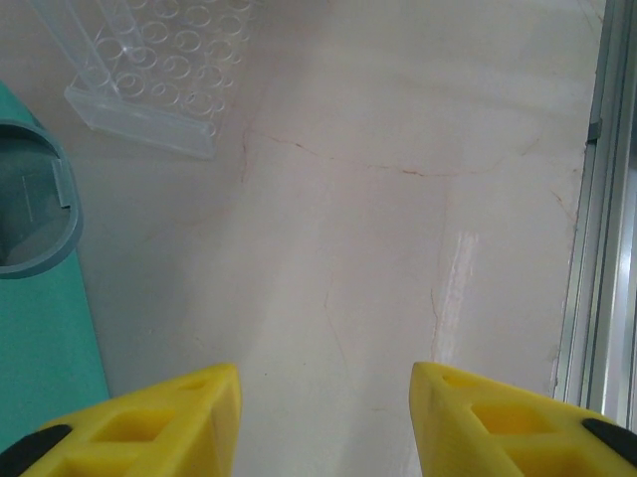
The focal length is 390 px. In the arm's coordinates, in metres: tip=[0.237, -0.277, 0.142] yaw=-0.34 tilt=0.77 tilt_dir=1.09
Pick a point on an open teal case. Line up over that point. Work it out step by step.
Open teal case: at (35, 238)
Going straight down, the gripper lands at: (294, 373)
Offset right in the image ≈ -0.083 m
Offset up in the image ≈ 0.040 m
Image right, in the arm's axes = (cos(yaw), sin(yaw)) = (cos(-0.34), sin(-0.34)) = (0.943, -0.333)
Image up, in the arm's axes = (-sin(yaw), cos(yaw)) = (0.333, 0.943)
Move = offset right × image right + offset up × image up = -0.083 × (0.943, -0.333) + 0.040 × (0.333, 0.943) = (-0.065, 0.065) m
Goal = tip + move = (0.237, -0.277) + (-0.065, 0.065) = (0.172, -0.212) m
Length of the move = √((-0.065)² + 0.065²) = 0.092 m
Already lined up (within 0.02 m)? 0.092 ≥ 0.02, so no
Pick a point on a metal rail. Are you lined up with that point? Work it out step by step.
Metal rail: at (597, 248)
Going straight down, the gripper lands at: (294, 373)
Offset right in the image ≈ 0.205 m
Offset up in the image ≈ 0.076 m
Image right, in the arm's axes = (cos(yaw), sin(yaw)) = (cos(-0.34), sin(-0.34)) = (0.943, -0.333)
Image up, in the arm's axes = (-sin(yaw), cos(yaw)) = (0.333, 0.943)
Move = offset right × image right + offset up × image up = 0.205 × (0.943, -0.333) + 0.076 × (0.333, 0.943) = (0.219, 0.003) m
Goal = tip + move = (0.237, -0.277) + (0.219, 0.003) = (0.456, -0.274) m
Length of the move = √(0.219² + 0.003²) = 0.219 m
Lined up (within 0.02 m)? 0.219 ≥ 0.02, so no
